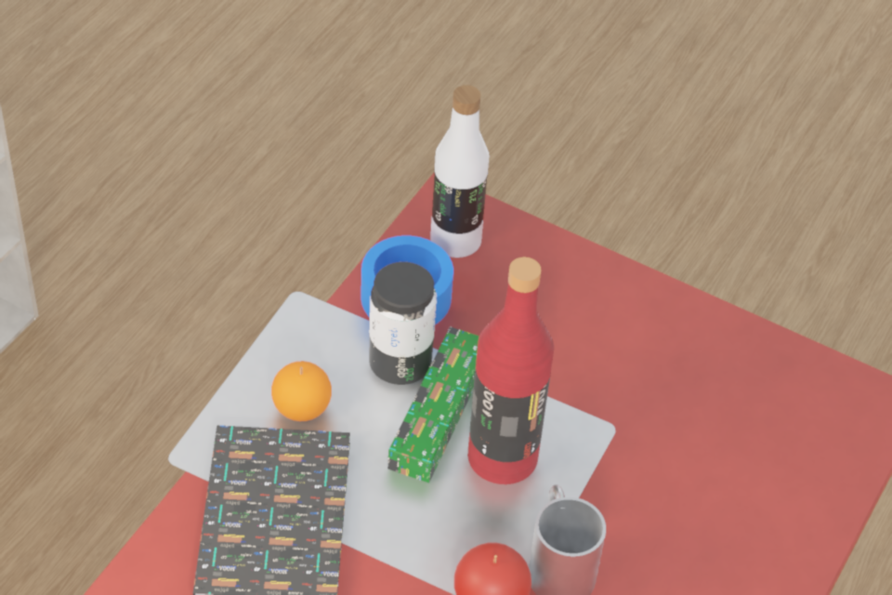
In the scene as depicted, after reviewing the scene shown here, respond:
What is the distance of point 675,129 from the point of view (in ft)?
11.976

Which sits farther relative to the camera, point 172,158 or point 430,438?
point 172,158

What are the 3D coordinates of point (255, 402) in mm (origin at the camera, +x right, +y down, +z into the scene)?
(-206, 113, 2057)

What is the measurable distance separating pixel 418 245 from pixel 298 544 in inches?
15.93

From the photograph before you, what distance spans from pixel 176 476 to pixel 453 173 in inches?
45.11

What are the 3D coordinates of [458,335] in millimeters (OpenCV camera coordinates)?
(14, 41, 2085)

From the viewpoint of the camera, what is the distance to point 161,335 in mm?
3259

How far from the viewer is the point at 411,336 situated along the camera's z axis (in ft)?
6.602

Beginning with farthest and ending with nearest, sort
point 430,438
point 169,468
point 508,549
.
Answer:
point 169,468, point 430,438, point 508,549

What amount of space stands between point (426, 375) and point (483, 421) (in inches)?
5.26

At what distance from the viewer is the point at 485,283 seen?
86.02 inches

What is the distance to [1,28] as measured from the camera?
12.291 ft

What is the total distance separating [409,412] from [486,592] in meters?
0.249

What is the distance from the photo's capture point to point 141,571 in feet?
6.273

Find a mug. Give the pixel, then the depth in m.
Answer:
(567, 535), 1.930 m

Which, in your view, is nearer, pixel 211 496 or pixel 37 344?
pixel 211 496

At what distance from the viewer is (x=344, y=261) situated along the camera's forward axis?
133.42 inches

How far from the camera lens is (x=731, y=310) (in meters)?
2.175
